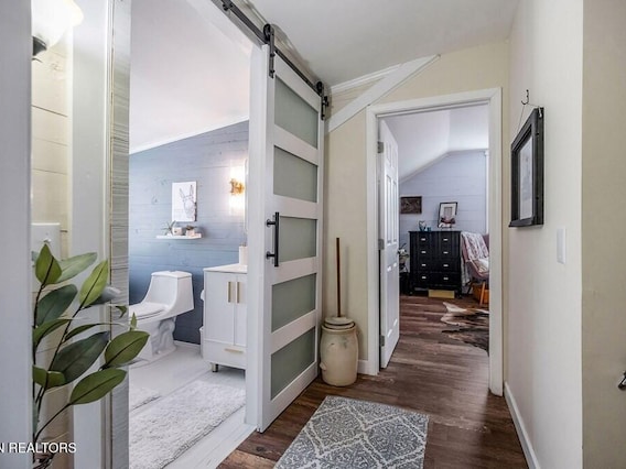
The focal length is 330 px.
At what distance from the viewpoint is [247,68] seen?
2355 mm

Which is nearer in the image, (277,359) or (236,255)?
(277,359)

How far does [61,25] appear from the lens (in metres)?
0.85

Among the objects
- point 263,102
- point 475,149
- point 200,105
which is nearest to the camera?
point 263,102

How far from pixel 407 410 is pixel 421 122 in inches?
124

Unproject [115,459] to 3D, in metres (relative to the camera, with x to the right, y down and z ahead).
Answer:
(-0.63, 0.72, 1.08)

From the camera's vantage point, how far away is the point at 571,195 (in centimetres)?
102

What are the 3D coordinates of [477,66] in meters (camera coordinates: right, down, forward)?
(1.15, -1.17, 2.24)

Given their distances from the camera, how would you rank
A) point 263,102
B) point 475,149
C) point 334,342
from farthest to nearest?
1. point 475,149
2. point 334,342
3. point 263,102

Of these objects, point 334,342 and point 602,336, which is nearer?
point 602,336

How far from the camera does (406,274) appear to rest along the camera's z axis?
5.85 meters

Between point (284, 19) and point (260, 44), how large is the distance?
0.70 feet

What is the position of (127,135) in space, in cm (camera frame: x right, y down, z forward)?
(-61, -33, 111)

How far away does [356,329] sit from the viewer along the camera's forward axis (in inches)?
101

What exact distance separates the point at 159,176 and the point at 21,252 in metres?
3.32

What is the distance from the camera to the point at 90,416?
102 cm

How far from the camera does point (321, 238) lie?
257 cm

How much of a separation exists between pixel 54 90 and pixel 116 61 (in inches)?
8.6

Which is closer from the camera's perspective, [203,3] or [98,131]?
[98,131]

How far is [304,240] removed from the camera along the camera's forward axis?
93.5 inches

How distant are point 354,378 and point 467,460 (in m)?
0.95

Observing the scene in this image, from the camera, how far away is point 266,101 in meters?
1.86

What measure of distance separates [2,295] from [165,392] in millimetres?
2226
